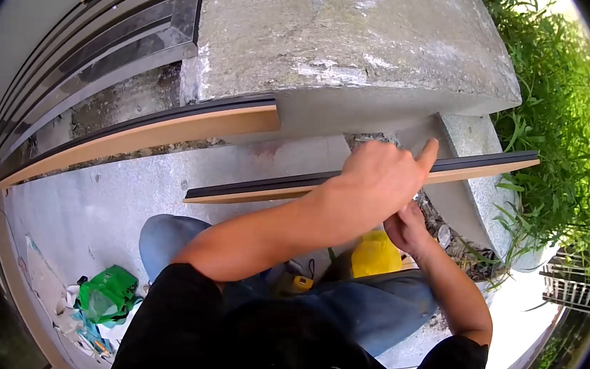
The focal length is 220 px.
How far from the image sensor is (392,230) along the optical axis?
0.400 meters

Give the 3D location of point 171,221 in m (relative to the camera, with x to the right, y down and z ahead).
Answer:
(-0.223, 0.068, 0.352)

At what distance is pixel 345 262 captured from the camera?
0.734 meters

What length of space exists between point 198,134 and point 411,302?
86.8cm

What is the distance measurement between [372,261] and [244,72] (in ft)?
2.166

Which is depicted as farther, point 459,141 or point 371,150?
point 459,141

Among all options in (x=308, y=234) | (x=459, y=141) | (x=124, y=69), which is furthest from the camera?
(x=459, y=141)

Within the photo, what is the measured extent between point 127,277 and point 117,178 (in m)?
0.456

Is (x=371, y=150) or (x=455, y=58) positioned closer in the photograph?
(x=371, y=150)

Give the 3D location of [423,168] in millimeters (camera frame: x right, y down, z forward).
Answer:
(143, -18, 217)

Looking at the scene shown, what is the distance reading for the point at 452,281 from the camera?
0.969 feet

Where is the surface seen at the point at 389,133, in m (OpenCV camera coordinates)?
(0.359, -0.193, 0.773)

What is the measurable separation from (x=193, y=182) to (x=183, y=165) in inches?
2.98

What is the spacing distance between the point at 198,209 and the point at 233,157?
24.1 cm

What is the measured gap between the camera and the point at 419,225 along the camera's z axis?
335 millimetres

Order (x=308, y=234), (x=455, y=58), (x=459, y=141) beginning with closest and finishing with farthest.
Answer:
1. (x=308, y=234)
2. (x=455, y=58)
3. (x=459, y=141)

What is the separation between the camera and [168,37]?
0.256 metres

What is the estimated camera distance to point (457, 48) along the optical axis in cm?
25.4

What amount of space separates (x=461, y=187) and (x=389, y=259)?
2.730 feet

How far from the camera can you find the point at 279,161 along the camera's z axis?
0.722m

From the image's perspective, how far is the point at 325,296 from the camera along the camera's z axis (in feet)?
1.576

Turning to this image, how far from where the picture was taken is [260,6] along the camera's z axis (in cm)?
24.6
